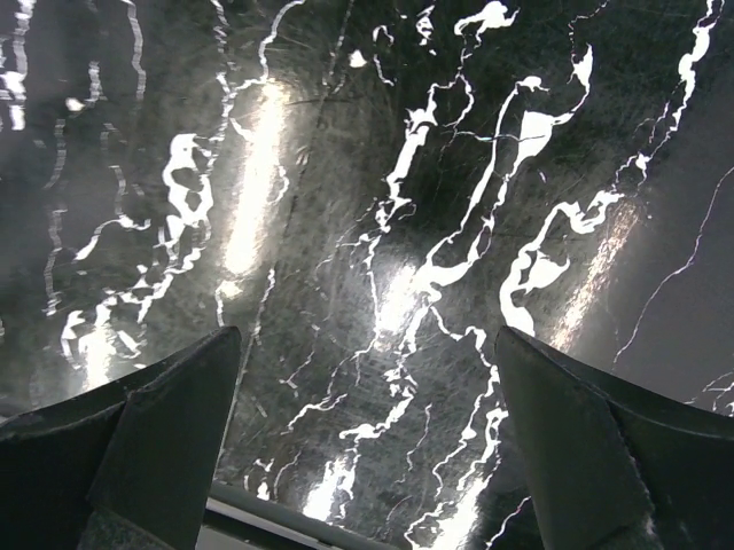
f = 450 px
The point at (606, 175) sits 188 mm from the camera.
Comparing how far the point at (518, 189) and the point at (31, 169) are from the camera, the farther is the point at (31, 169).
The image puts the point at (447, 49) at a depth of 180 mm.
In this image, the depth of the point at (98, 50) is roughly 200 mm.
The depth at the point at (203, 299) is 237 mm.
The segment joining the point at (518, 189) and the point at (606, 175) has a length of 36 mm.
